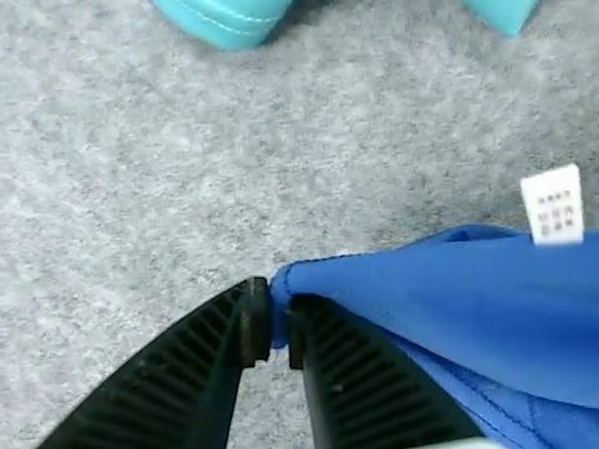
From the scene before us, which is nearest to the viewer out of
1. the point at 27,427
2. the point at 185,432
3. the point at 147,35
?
the point at 185,432

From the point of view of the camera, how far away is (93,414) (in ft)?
0.29

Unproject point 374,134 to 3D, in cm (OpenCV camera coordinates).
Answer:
(2.4, -2.8, 17.7)

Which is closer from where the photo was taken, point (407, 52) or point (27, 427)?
point (407, 52)

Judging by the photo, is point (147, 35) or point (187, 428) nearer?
point (187, 428)

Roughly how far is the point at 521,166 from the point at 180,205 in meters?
0.11

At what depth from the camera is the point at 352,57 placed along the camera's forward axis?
0.553ft

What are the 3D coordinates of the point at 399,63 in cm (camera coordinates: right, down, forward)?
(3.0, -4.9, 16.9)

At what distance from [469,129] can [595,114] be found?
0.126 ft

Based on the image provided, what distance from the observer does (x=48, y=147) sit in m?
0.18

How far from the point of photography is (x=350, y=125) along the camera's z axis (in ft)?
0.58

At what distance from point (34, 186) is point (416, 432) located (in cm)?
15.1

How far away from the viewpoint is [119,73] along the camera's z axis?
172mm

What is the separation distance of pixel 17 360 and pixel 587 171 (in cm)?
20.8

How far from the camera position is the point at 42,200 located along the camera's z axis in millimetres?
187

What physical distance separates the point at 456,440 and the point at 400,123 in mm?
112

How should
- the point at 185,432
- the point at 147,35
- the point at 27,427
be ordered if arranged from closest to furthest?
1. the point at 185,432
2. the point at 147,35
3. the point at 27,427

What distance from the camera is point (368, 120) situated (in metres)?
0.17

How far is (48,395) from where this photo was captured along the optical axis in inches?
8.41

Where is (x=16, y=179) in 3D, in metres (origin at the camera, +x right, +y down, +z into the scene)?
(-0.093, -0.015, 0.184)

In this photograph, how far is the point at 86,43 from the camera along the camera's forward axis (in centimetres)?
16.9

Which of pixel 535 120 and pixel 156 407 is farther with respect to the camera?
pixel 535 120

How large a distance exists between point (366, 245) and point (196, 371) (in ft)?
0.33
